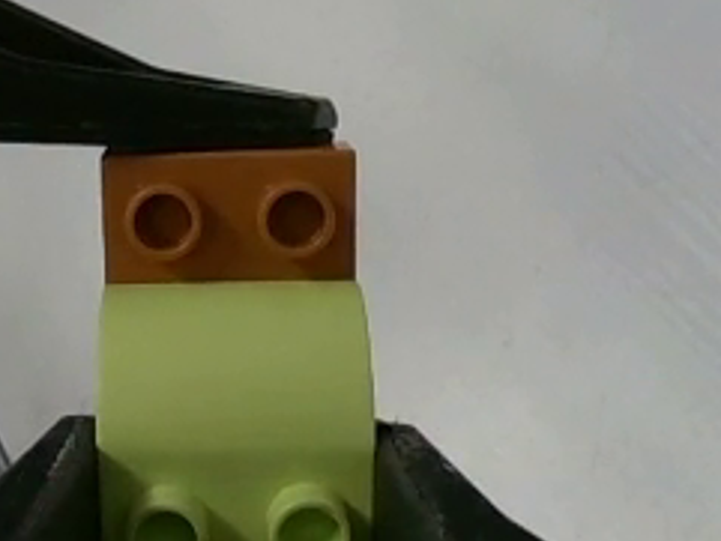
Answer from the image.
Query: Suppose you tipped the photo onto its side so its top edge faced right. Which of the orange-brown brick @ (258, 216) or the green brick @ (237, 387) would sit nearer the right edge?
Result: The orange-brown brick
Query: Would the centre of the photo get closer to the green brick @ (237, 387) if the green brick @ (237, 387) were nudged slightly leftward?
Result: No
